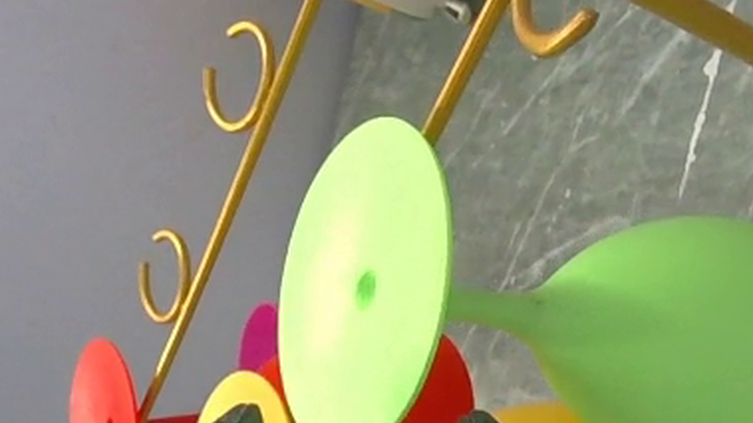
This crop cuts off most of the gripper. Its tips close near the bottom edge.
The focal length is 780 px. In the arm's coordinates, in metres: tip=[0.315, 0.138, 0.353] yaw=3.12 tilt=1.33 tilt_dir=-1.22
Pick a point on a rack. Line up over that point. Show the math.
Rack: pixel (696, 2)
Where the gripper would land: (395, 414)
Gap right in the image ~ 0.014 m
Gap up in the image ~ 0.124 m
Image right, in the arm's axes = (cos(yaw), sin(yaw)) = (cos(3.12), sin(3.12)) = (-1.000, 0.022)
Image up, in the arm's axes = (-sin(yaw), cos(yaw)) = (-0.022, -1.000)
Move = gap right * image right + gap up * image up = 0.014 * (-1.000, 0.022) + 0.124 * (-0.022, -1.000) = (-0.017, -0.124) m
Goal = tip + move = (0.315, 0.138) + (-0.017, -0.124) = (0.298, 0.014) m
Distance to move = sqrt((-0.017)**2 + (-0.124)**2) = 0.125 m
Lined up already (within 0.02 m)? 0.125 >= 0.02, so no
